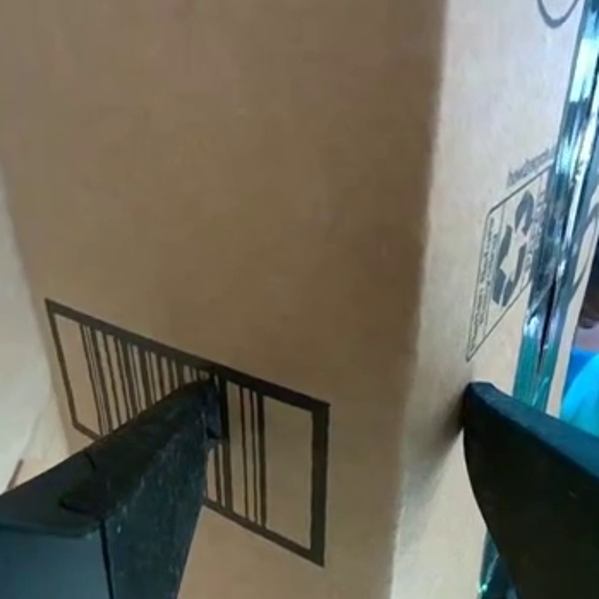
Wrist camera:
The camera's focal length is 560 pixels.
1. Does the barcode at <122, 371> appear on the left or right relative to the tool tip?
Compared with the jaws, the barcode at <122, 371> is off to the left.
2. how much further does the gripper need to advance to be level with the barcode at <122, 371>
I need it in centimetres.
Along where the gripper points, the separation between its tips and the barcode at <122, 371> is 0.7 centimetres.
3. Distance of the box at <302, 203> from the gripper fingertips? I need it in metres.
Measured at the fingertips, my distance to the box at <302, 203> is 0.048 metres.
